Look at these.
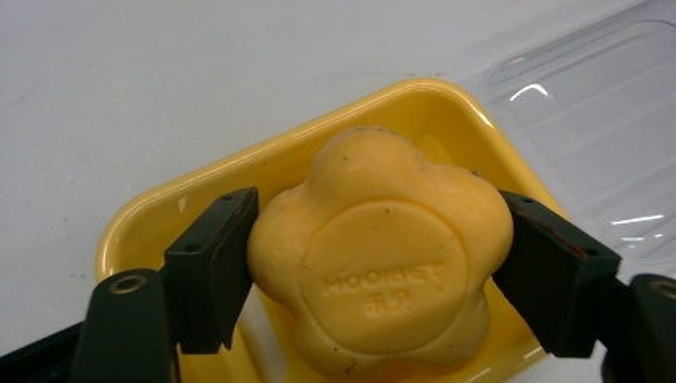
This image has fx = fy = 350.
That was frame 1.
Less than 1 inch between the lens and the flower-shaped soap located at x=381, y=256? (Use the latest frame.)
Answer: no
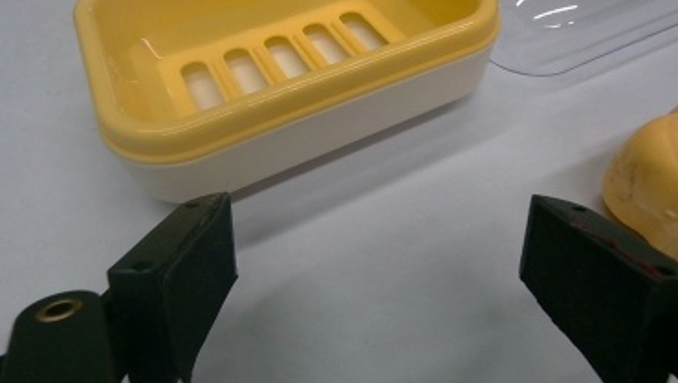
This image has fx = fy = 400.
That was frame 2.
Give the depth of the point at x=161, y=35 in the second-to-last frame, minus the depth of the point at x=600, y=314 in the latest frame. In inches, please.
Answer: 4.1
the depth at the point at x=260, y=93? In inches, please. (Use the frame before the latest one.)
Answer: 6.3
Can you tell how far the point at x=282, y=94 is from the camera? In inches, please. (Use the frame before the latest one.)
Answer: 6.3
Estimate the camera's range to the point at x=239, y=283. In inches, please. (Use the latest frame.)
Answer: 4.5
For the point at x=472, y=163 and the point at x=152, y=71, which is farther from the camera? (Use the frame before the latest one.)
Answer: point at x=152, y=71
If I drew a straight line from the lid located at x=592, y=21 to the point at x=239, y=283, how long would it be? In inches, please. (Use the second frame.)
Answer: 7.5
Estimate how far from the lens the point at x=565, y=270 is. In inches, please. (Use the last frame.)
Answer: 3.1
